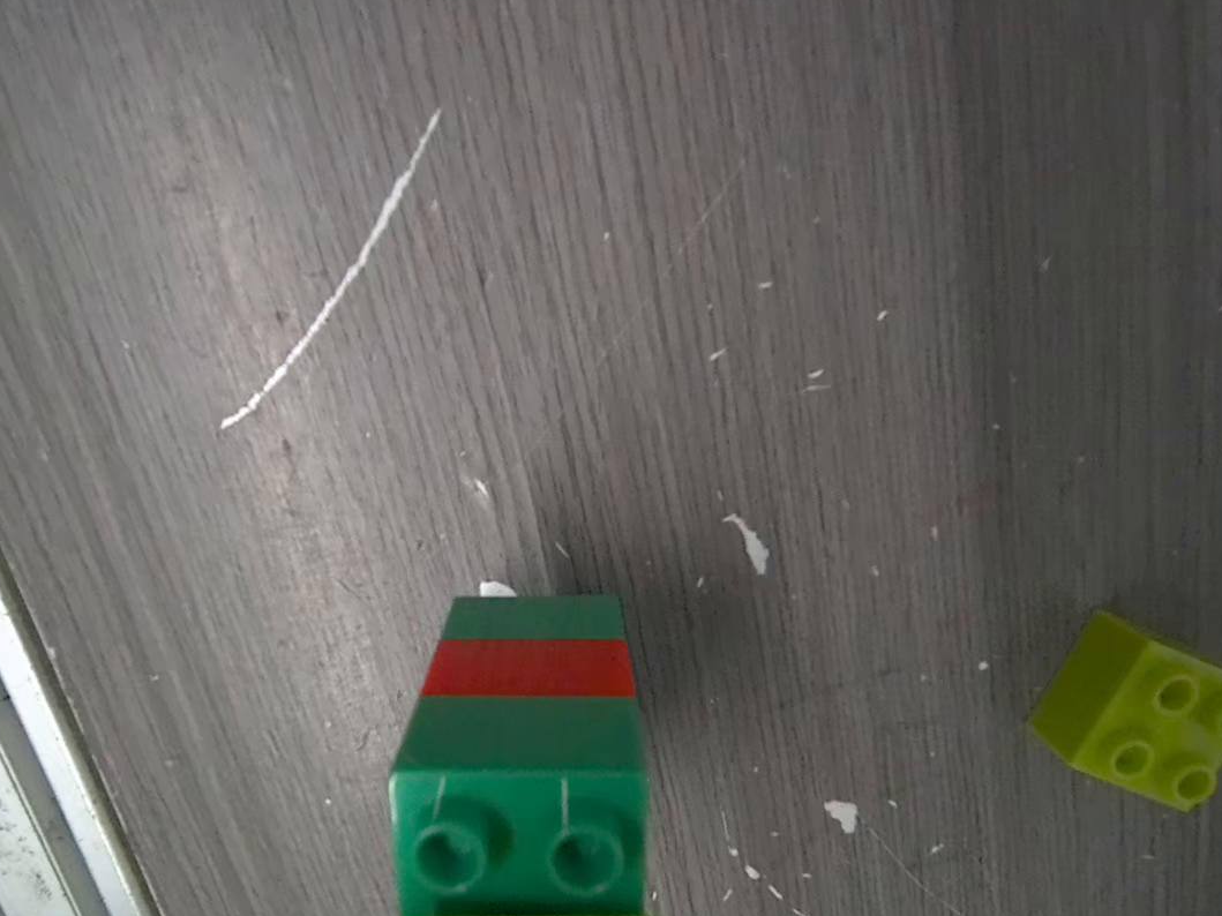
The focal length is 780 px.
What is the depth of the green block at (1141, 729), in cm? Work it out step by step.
Actual span ≈ 3.0 cm
Edge pixels: (1116, 783), (1180, 648)
Span in the image = √((1180 − 1116)² + (783 − 648)²) = 149 px
Depth = focal length × actual span ÷ span in the image = 780 × 3.0 ÷ 149 = 15.7 cm
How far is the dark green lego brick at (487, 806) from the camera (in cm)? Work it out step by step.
Actual span ≈ 3.0 cm
Edge pixels: (393, 809), (648, 802)
Span in the image = √((648 − 393)² + (809 − 802)²) = 255 px
Depth = focal length × actual span ÷ span in the image = 780 × 3.0 ÷ 255 = 9.2 cm
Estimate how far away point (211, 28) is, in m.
0.152
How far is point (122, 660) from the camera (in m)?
0.196
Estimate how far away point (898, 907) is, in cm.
21.0
